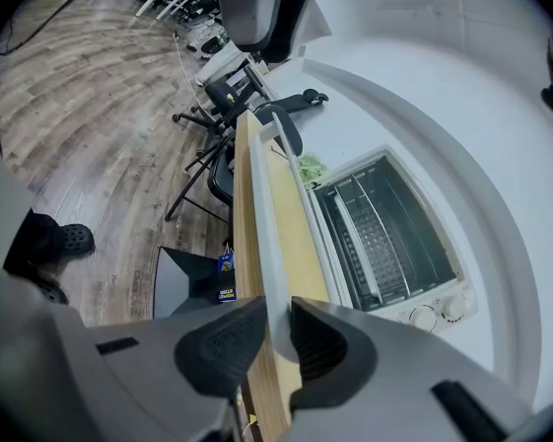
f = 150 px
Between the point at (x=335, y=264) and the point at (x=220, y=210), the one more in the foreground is the point at (x=335, y=264).
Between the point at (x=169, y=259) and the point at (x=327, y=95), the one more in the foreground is the point at (x=169, y=259).
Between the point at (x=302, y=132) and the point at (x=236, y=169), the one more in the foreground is the point at (x=236, y=169).
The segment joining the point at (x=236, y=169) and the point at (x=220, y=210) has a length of 979 mm.
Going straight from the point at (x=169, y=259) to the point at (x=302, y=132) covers 1311 mm.
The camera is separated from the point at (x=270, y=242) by 130 mm.
